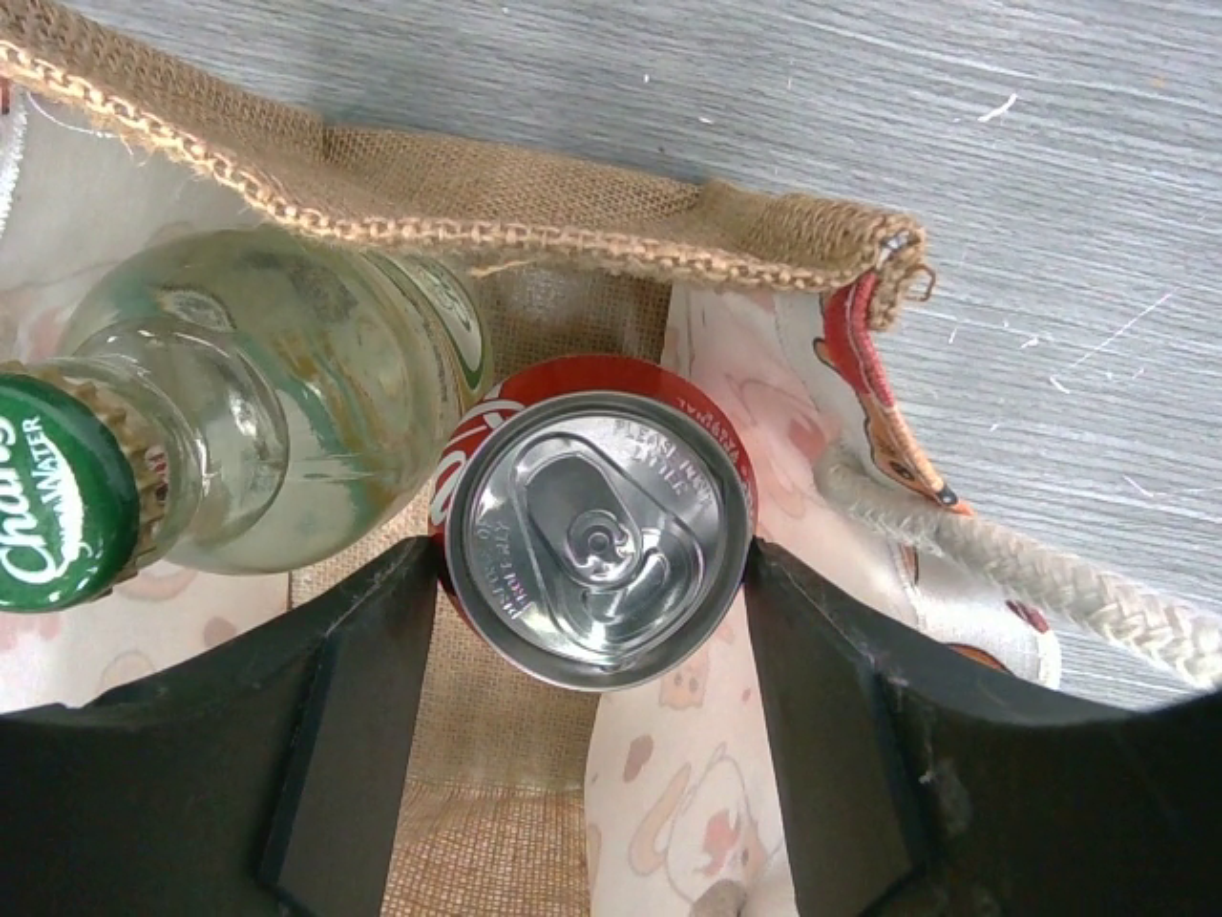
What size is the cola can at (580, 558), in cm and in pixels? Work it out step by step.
True span ≈ 5.9 cm
Edges: (550, 681), (630, 360)
Apparent span = √((630 − 550)² + (681 − 360)²) = 331 px
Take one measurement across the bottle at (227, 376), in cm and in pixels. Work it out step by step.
True span ≈ 5.5 cm
Edges: (204, 236), (260, 571)
Apparent span = √((260 − 204)² + (571 − 236)²) = 340 px
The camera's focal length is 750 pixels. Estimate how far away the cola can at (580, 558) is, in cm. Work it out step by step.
Depth = focal length × true span ÷ apparent span = 750 × 5.9 ÷ 331 = 13.4 cm
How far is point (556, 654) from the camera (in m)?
0.133
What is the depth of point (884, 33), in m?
0.219
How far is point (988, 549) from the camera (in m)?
0.093
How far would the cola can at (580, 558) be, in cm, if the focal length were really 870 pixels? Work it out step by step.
Depth = focal length × true span ÷ apparent span = 870 × 5.9 ÷ 331 = 15.5 cm
